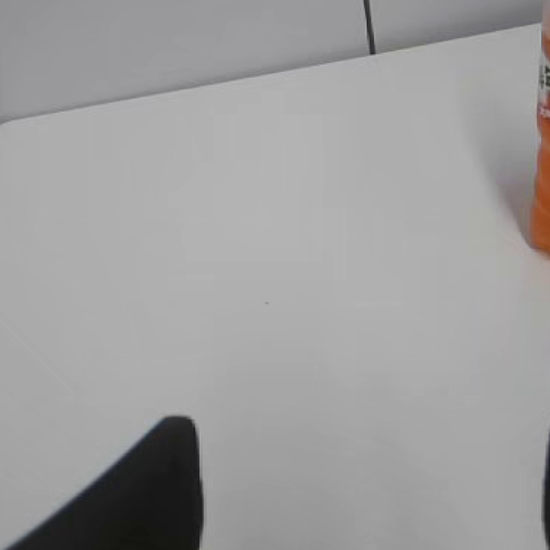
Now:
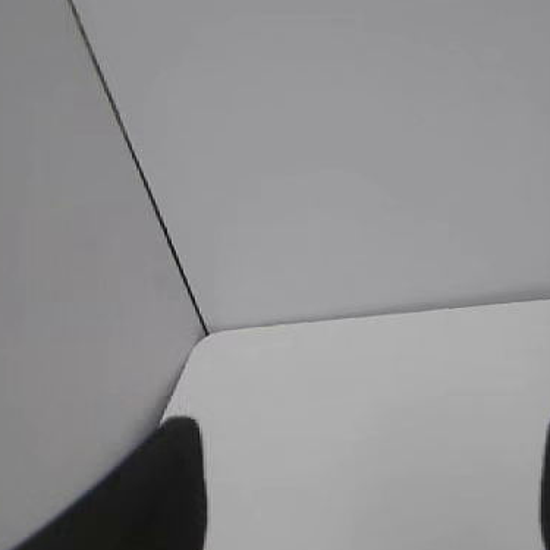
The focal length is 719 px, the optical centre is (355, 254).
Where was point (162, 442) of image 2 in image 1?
on the gripper
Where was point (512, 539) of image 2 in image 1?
[289, 227]
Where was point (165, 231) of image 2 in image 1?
out of view
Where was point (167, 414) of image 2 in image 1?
out of view
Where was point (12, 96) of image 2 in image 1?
out of view
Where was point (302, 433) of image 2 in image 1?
[103, 188]
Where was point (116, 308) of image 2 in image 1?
out of view
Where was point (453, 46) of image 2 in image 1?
out of view
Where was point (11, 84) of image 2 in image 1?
out of view
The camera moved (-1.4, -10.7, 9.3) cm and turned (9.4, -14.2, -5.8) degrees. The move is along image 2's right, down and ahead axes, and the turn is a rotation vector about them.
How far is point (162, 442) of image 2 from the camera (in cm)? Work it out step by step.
Same point in image 1: it moves with the camera, so can't triangulate
Depth by eye ≈ 10.6 cm
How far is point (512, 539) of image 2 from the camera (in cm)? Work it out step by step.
Same point in image 1: (289, 227)
Lens distortion: small
Corrected for the turn = (289, 227) rotated by (-9.4, 14.2, 5.8) degrees = (466, 349)
Disparity in y = 349 - 539 = -190 px
Pixels from centre = 349 - 254 = 95 px
Depth = (focal length * move down - pixels from centre * move ahead) / disparity = (719 * (-10.7) - 95 * 9.3) / (-190) = (-7693.3 - 883.5) / (-190) = -8576.8 / (-190) = 45.1 cm
